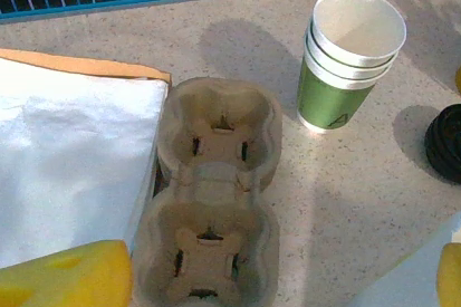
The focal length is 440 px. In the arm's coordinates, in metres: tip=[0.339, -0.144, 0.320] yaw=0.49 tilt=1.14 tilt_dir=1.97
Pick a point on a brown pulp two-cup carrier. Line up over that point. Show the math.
Brown pulp two-cup carrier: at (212, 208)
Spot straight below the gripper: below the picture
Error right in the picture ≈ -0.014 m
Error up in the picture ≈ 0.118 m
Picture right, in the arm's axes = (cos(yaw), sin(yaw)) = (cos(0.49), sin(0.49)) = (0.882, 0.471)
Picture up, in the arm's axes = (-sin(yaw), cos(yaw)) = (-0.471, 0.882)
Move = error right * picture right + error up * picture up = -0.014 * (0.882, 0.471) + 0.118 * (-0.471, 0.882) = (-0.068, 0.097) m
New position = tip + move = (0.339, -0.144) + (-0.068, 0.097) = (0.271, -0.047) m
Length of the move = sqrt((-0.068)^2 + 0.097^2) = 0.118 m
Lined up to begin with (within 0.02 m)? 0.118 >= 0.02, so no
